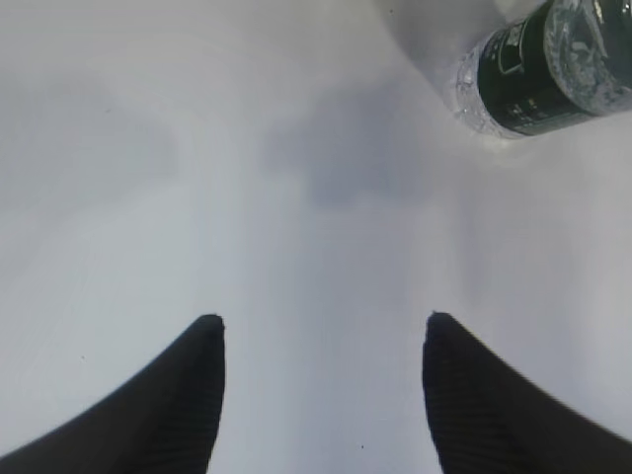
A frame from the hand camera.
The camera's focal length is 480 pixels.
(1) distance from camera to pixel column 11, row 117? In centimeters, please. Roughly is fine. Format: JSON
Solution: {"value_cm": 22}
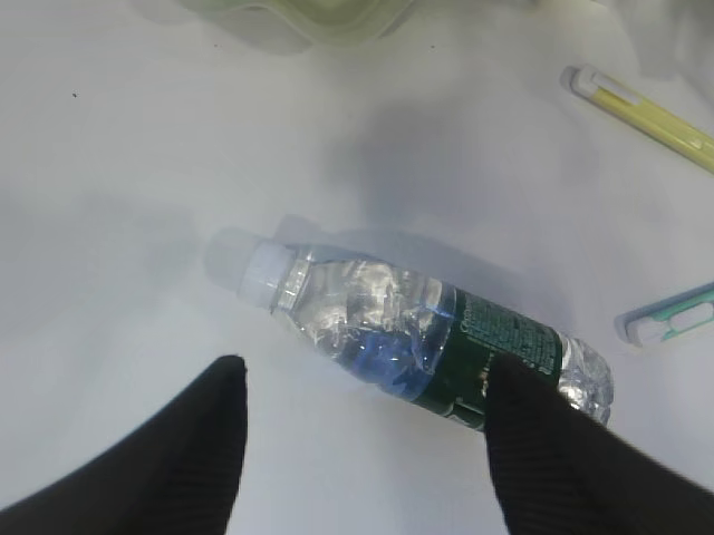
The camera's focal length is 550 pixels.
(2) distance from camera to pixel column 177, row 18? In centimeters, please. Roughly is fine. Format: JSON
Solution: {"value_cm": 30}
